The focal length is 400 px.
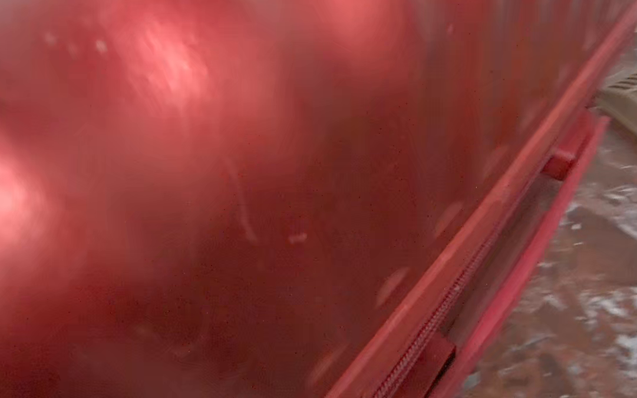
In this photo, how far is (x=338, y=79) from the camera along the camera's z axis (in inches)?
2.46

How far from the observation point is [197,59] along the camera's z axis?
2.14 inches

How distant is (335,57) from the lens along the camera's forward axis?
6.2cm

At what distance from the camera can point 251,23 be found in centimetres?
5.6

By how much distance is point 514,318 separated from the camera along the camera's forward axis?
258 mm

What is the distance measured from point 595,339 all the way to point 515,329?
0.173 feet

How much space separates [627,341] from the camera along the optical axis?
0.232 metres

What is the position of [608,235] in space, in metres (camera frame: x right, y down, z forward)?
(0.229, 0.027, 0.281)

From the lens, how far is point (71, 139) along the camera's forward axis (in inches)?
2.00

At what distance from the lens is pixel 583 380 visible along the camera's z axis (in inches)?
8.85

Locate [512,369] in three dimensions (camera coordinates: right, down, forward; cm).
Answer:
(12.7, 10.4, 23.8)

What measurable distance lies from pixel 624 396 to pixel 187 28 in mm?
294

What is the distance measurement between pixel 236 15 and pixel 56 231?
33 mm

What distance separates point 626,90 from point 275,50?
0.420m

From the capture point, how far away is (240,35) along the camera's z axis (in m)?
0.056

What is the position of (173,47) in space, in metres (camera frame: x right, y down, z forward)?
(-0.017, -0.017, 0.054)

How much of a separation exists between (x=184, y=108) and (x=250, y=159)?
0.010 m
